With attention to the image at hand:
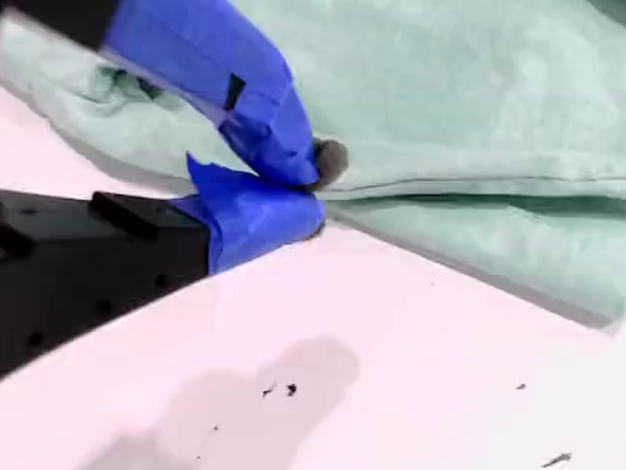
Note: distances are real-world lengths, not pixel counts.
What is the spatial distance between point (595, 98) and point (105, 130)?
16.2cm

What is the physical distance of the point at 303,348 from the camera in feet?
0.608

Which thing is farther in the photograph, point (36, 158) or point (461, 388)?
point (36, 158)

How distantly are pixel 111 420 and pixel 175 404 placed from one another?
0.020 meters

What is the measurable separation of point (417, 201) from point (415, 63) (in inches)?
2.33

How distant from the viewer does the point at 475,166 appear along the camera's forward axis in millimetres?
177

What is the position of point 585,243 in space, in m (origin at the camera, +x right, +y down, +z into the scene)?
(0.077, 0.003, 0.169)

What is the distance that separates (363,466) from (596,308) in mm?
78

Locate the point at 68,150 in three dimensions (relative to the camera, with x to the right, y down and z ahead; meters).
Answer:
(-0.088, -0.034, 0.238)

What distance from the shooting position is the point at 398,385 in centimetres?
17.4

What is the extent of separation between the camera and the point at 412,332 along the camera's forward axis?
179 millimetres

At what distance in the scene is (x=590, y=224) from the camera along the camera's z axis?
0.172 metres

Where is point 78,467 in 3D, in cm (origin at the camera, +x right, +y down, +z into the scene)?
(-6.5, 7.2, 19.0)

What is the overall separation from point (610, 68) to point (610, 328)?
0.094 m

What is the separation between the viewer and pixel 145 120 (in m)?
0.216

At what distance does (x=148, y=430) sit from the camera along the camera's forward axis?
0.619 feet

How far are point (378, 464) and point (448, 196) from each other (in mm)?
86

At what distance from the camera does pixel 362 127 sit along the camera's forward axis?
205 mm

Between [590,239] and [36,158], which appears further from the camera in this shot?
[36,158]

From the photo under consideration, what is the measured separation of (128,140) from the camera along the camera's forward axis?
21.6 centimetres
